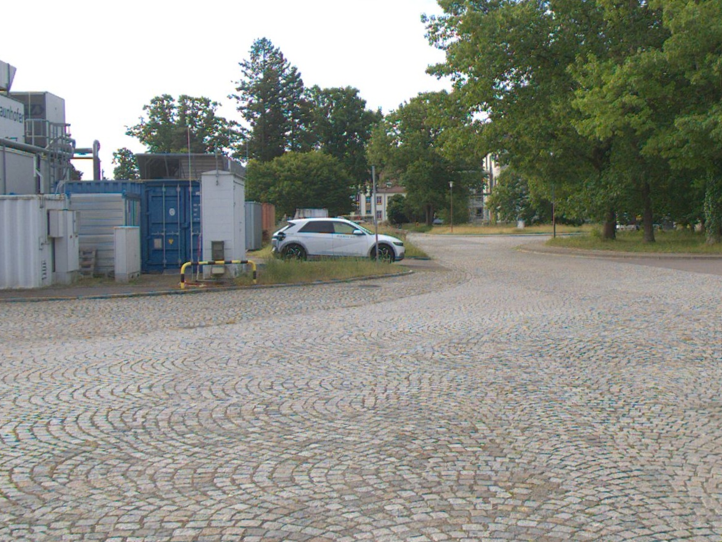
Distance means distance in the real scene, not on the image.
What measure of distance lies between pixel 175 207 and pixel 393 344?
17780 millimetres

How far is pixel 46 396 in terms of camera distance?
29.9 ft

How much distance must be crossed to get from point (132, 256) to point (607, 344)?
15.5 meters

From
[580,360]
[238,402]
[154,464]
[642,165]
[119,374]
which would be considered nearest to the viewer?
[154,464]

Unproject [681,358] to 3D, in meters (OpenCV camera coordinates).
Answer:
(3.80, 0.99, 11.51)

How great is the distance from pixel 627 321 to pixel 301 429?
8.52 meters

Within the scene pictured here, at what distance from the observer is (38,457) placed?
22.2 feet

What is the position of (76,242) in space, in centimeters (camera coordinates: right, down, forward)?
(-693, -68, 2486)

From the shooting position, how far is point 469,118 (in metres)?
51.7

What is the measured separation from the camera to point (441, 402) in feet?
27.9

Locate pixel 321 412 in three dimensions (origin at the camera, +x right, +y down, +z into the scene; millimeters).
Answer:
(-327, 1128, 8375)

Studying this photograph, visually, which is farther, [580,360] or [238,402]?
[580,360]

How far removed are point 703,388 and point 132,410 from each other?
5336 mm

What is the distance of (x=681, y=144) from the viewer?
43247 mm

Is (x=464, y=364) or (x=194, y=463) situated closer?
(x=194, y=463)

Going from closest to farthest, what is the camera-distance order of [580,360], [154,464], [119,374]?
[154,464] → [119,374] → [580,360]

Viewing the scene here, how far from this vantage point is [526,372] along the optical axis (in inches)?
407

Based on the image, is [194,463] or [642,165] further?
[642,165]

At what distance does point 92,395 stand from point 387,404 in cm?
266

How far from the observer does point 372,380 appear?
9.94 m

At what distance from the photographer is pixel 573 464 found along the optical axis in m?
6.49

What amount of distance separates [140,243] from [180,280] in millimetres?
1418

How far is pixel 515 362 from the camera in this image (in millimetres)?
11076
